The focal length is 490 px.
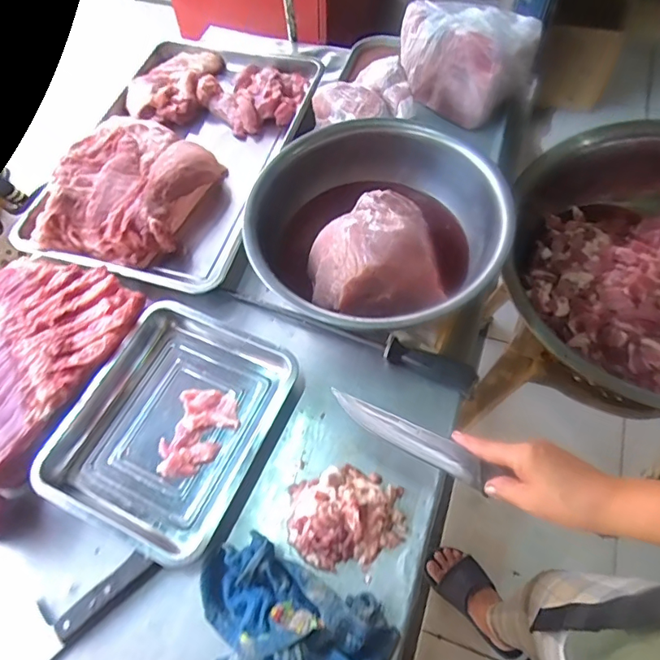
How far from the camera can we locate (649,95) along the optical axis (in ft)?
7.33

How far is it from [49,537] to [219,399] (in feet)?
0.93

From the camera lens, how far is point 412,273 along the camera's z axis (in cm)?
67.3

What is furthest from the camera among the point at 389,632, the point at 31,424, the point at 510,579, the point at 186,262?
the point at 510,579

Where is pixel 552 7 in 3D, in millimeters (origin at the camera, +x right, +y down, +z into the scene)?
(706, -1023, 1551)

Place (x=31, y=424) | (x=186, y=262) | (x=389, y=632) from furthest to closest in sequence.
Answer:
(x=186, y=262)
(x=31, y=424)
(x=389, y=632)

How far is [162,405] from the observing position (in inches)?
27.82

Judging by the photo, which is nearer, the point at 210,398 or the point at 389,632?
the point at 389,632

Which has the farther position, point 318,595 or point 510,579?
point 510,579

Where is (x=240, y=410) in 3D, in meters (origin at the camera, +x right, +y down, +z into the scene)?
(-0.130, 0.116, 0.705)

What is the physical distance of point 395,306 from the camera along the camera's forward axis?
2.338ft

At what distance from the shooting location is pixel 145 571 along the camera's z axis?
1.935 ft

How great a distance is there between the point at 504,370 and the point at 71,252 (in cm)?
86.5

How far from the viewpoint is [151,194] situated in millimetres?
806

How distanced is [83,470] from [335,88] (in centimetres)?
75.1

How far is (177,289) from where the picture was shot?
0.77m

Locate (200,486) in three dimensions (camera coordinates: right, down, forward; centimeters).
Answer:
(-17.3, 20.9, 65.3)

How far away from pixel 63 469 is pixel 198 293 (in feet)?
1.01

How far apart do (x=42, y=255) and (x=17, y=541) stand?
43.6 cm

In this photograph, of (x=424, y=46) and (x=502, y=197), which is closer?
(x=502, y=197)

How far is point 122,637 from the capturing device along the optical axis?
56.6 cm

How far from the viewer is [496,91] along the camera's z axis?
88.4cm

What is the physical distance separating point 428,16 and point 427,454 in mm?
763
